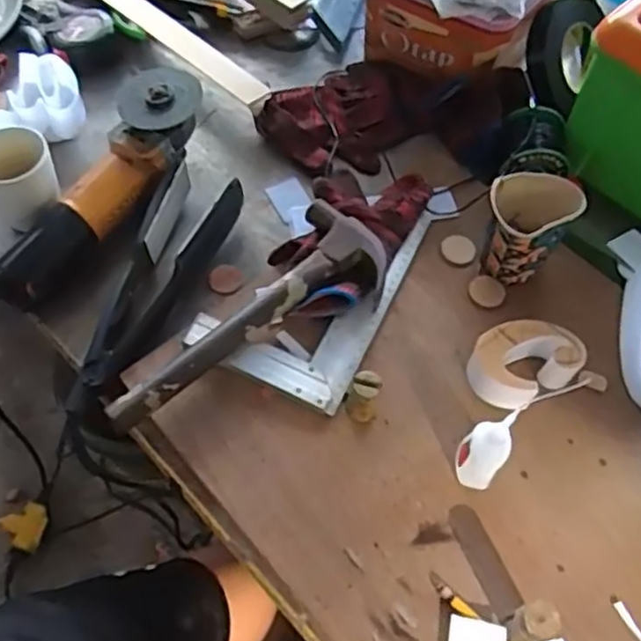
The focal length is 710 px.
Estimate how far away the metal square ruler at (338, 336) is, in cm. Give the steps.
Opposite edges: (427, 211), (325, 416)
Actual size ~ 21.8 cm
Size in pixels = sqrt((427 - 325)**2 + (416 - 211)**2) = 229 px
Distance = focal length * actual size / size in pixels = 710 * 21.8 / 229 = 67.6 cm
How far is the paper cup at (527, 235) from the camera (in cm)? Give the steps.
Opposite edges: (524, 171), (524, 282)
Actual size ~ 10.4 cm
Size in pixels = 282 - 171 = 111 px
Distance = focal length * actual size / size in pixels = 710 * 10.4 / 111 = 66.5 cm
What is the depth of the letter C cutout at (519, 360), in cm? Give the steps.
Opposite edges: (465, 368), (586, 367)
Actual size ~ 10.5 cm
Size in pixels = sqrt((586 - 465)**2 + (368 - 367)**2) = 121 px
Distance = focal length * actual size / size in pixels = 710 * 10.5 / 121 = 61.6 cm
